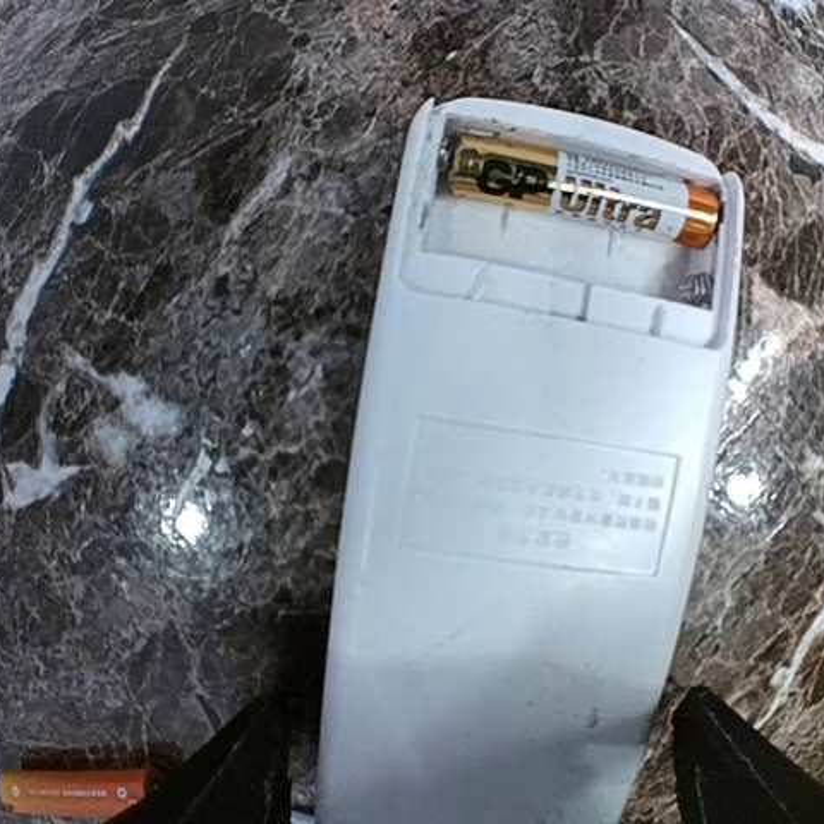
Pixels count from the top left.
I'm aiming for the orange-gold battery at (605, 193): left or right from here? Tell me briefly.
Right, I think.
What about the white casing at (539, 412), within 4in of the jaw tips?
Yes
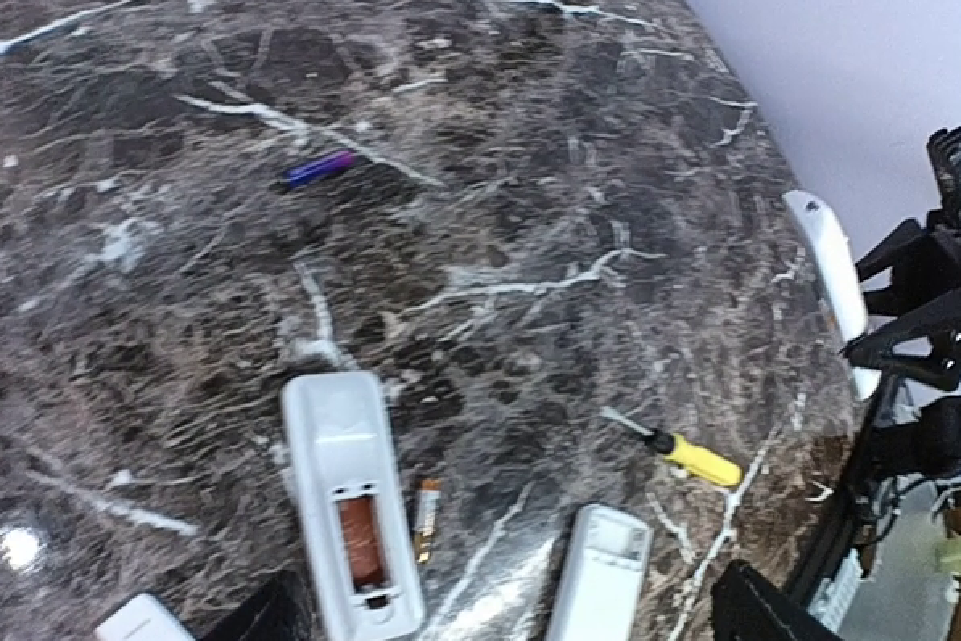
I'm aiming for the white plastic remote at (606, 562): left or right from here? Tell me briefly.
Right, I think.
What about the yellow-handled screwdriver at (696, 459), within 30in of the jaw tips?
Yes
